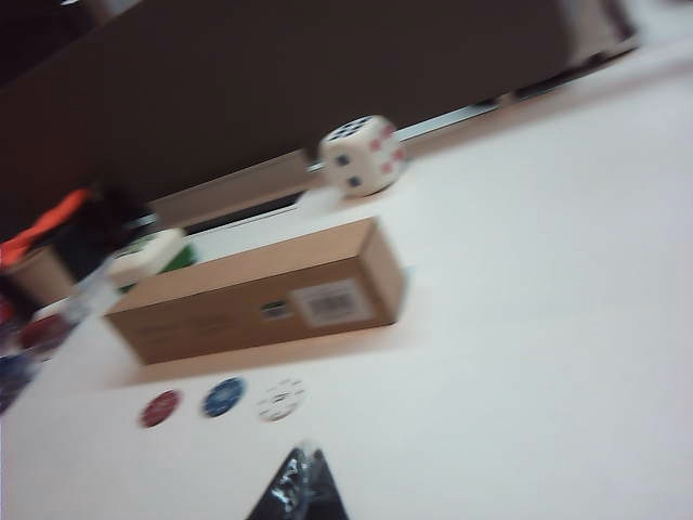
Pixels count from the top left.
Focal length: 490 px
Question: How far does pixel (18, 205) lie from the point of view of this shot (centimeters)? Leave out the unit.
Answer: 110

Question: Is the camera more than 50 centimetres away from pixel (600, 456)?
Answer: no

Question: camera to pixel (389, 17) distance pls
Give it in centimeters. Leave out the unit.
Answer: 67

